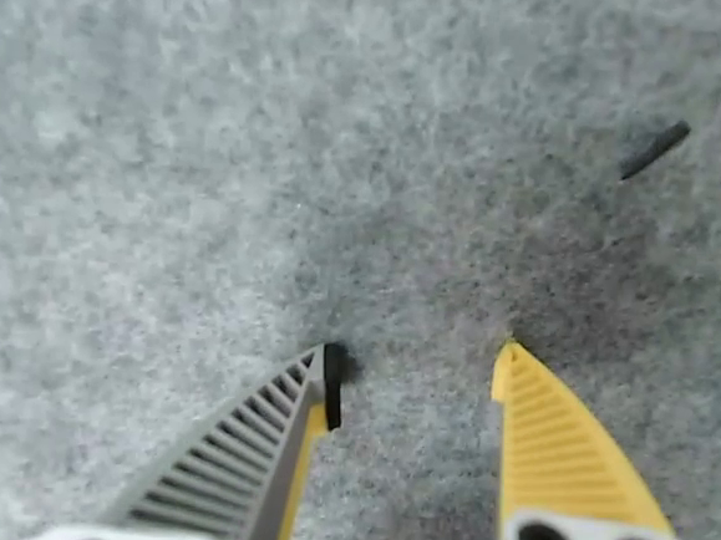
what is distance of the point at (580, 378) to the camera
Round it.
Looks like 12 centimetres.
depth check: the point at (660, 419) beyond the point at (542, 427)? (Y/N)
Y
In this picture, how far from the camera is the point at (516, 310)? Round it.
It's 11 centimetres away.
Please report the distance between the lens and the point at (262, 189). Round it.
I'd say 10 centimetres.
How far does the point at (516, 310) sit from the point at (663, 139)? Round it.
Best guess: 4 centimetres.
